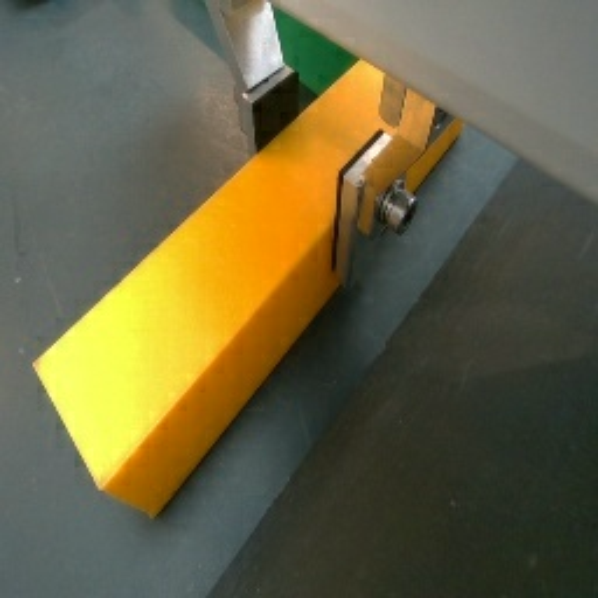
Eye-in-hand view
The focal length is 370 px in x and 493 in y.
Question: From this vantage point, how far off is the surface at [75, 543] (inches)? A rough figure will do.
Answer: 5 in

Question: Along the viewing direction, how far away is the surface at [255, 379] (inches)? A rough figure will do.
Answer: 5 in

Question: Tell me the distance from the camera to the surface at [470, 92]. (Unit: inches) A rough figure will do.
Answer: 2 in

Question: Tell me the distance from the camera to the surface at [115, 360]. (Unit: inches) A rough figure will do.
Answer: 4 in

Question: Which is farther from the spot the photo was taken from, the surface at [108, 120] or the surface at [307, 211]?
Answer: the surface at [108, 120]

Question: distance between the surface at [255, 379] and the surface at [108, 120] (inches)? A rough figure will do.
Answer: 6 in

Question: Measure the surface at [307, 211] to the surface at [561, 533], straight line. (Unit: inches) A rough figure will do.
Answer: 3 in

Question: Could you tell me how far apart the surface at [115, 360] and the surface at [75, 543] really are (inches)? A rough figure will do.
Answer: 2 in

